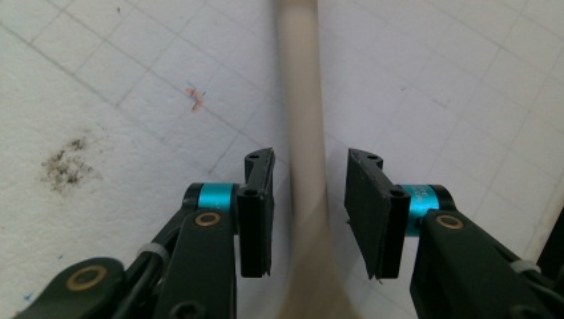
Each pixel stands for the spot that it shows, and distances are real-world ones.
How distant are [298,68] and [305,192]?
5.4 centimetres

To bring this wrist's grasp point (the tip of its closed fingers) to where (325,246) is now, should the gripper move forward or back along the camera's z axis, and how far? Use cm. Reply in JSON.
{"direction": "back", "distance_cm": 2.0}

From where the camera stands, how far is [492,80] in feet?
0.413

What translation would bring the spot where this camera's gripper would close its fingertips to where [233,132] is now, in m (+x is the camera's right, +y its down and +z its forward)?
(-0.029, -0.019, 0.004)

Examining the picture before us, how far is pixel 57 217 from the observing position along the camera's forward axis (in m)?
0.109

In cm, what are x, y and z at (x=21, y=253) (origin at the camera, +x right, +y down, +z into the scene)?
(-9.7, 3.5, 10.6)

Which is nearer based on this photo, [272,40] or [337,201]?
[337,201]

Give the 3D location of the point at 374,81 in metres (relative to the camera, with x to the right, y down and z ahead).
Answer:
(0.040, -0.033, 0.124)

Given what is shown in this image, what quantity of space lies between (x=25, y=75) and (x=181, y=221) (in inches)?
4.24

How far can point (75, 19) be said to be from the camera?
4.90 inches

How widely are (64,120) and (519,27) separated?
20.3 centimetres

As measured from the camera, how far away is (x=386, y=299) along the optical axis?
108mm

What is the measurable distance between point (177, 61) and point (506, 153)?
0.144 meters

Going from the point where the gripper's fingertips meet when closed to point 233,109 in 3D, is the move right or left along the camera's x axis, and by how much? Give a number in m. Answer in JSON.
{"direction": "left", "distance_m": 0.030}

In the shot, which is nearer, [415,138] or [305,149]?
[305,149]

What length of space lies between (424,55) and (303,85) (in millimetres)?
59

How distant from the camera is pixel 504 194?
11.7 cm

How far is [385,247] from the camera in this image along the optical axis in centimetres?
7.2

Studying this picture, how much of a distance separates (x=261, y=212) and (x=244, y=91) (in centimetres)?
6.8

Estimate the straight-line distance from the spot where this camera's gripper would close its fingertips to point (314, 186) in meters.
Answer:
0.018

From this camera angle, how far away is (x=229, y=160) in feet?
0.379

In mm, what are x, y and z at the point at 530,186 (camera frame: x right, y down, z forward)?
(102, 11, 118)

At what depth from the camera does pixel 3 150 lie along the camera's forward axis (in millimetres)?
113

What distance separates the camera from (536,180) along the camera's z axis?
11.9 centimetres

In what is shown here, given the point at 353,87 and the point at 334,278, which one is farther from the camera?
the point at 353,87
